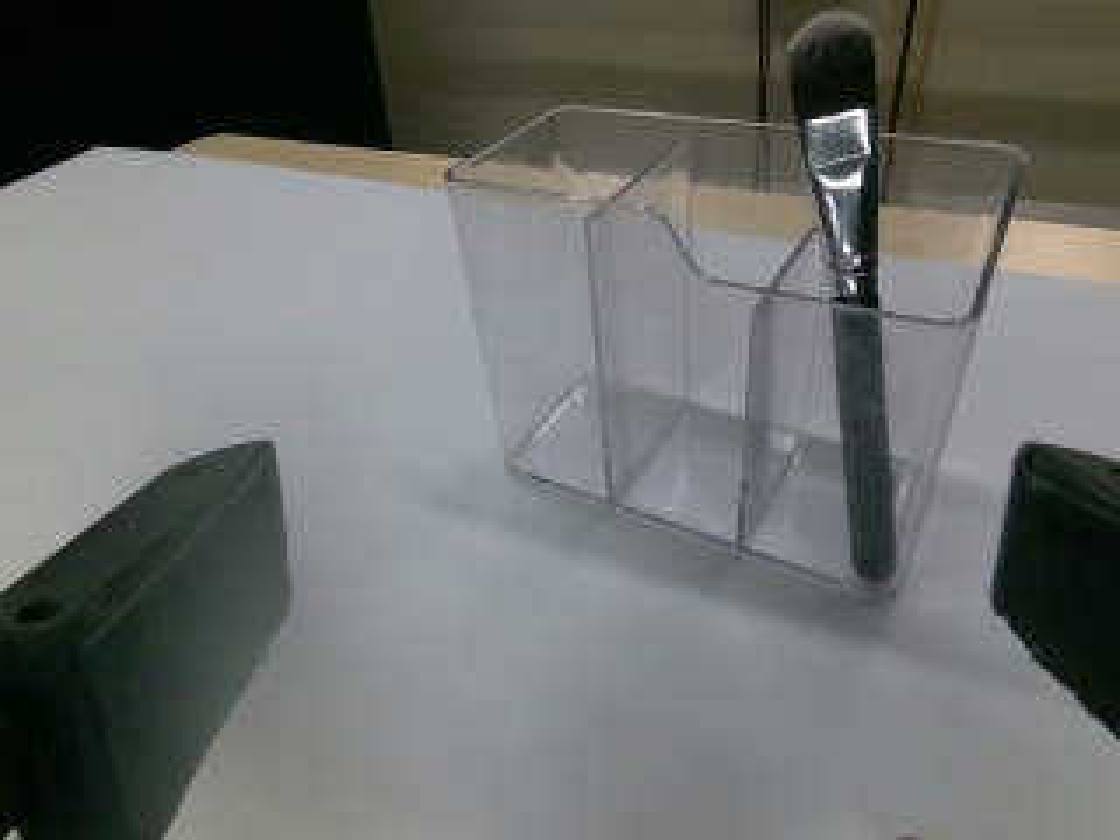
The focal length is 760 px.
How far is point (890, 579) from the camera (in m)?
0.198
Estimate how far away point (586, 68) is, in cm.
147.7
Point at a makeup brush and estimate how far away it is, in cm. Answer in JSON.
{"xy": [834, 89], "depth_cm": 18.4}
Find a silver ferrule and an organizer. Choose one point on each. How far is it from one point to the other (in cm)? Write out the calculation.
Silver ferrule: pixel (838, 134), depth: about 18.6 cm
Organizer: pixel (670, 334), depth: about 18.2 cm
Difference in the image plane: about 6.5 cm
Depth difference = 18.6 - 18.2 = 0.4 cm
Total distance = sqrt(difference in the image plane^2 + depth difference^2) = sqrt(6.5^2 + 0.4^2) = 6.5 cm
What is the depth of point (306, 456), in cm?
26.8
